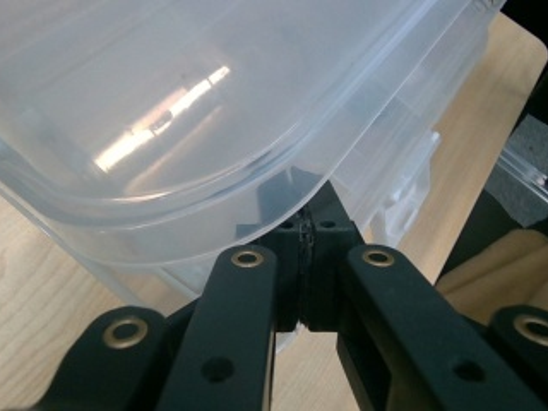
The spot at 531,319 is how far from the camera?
6.2 cm.

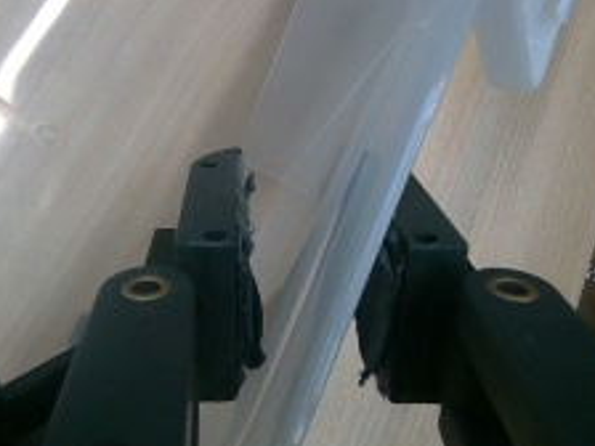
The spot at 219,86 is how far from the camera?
17.9 cm.

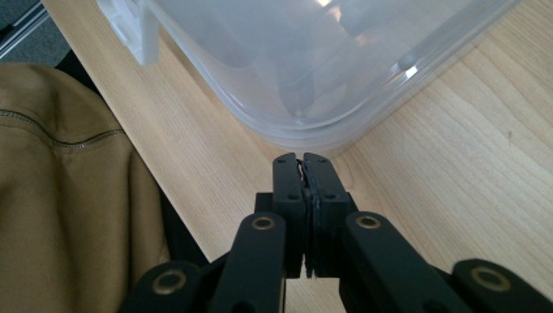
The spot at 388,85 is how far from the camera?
20.3 cm.

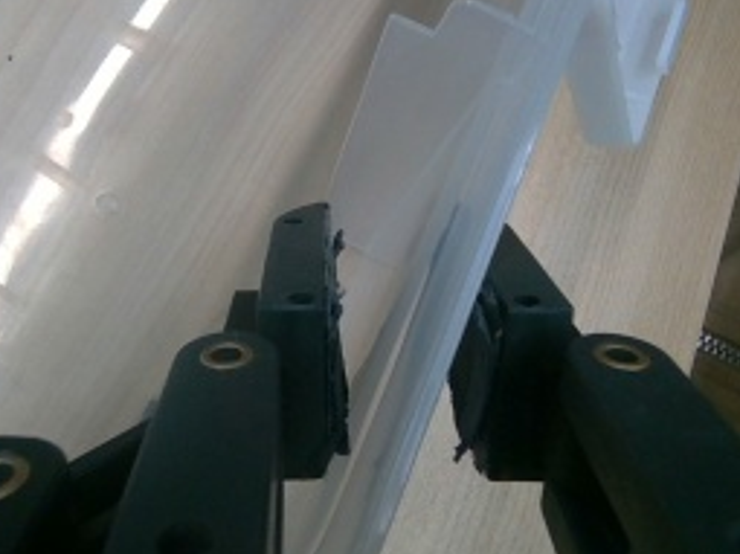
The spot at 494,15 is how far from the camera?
7.2 cm.

